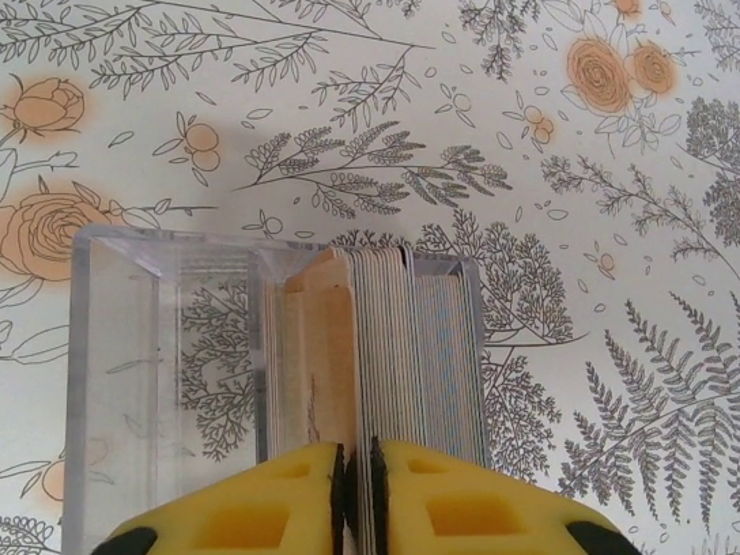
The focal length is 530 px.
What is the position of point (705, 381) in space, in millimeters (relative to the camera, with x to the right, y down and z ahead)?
(154, 48, 247)

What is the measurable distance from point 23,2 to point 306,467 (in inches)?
6.53

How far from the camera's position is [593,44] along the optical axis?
25.9 cm

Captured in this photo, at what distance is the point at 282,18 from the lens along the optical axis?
191mm

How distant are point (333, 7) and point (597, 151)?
0.14 m

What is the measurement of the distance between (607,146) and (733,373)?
0.406 ft

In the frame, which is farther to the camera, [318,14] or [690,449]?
[690,449]

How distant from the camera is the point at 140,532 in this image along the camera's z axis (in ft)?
0.20

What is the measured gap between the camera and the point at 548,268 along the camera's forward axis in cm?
22.1

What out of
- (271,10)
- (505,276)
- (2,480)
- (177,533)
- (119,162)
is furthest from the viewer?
(505,276)

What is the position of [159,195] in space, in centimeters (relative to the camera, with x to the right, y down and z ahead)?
(-6.5, -2.6, 16.2)

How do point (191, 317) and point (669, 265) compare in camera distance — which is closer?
point (191, 317)

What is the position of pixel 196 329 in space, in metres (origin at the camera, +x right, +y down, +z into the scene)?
(-0.053, 0.016, 0.160)

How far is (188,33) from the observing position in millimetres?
175

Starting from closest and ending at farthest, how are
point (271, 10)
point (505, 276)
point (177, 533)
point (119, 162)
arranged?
point (177, 533) < point (119, 162) < point (271, 10) < point (505, 276)

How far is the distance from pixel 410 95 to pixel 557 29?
0.10 m

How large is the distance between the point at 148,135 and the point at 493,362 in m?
0.14

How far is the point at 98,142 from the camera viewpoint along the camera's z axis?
0.16 metres

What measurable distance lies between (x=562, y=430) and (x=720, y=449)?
0.09 meters

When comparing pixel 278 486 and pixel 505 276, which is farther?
pixel 505 276

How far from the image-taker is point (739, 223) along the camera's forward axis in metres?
0.28

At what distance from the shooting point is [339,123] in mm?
193

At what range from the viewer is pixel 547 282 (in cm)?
21.9
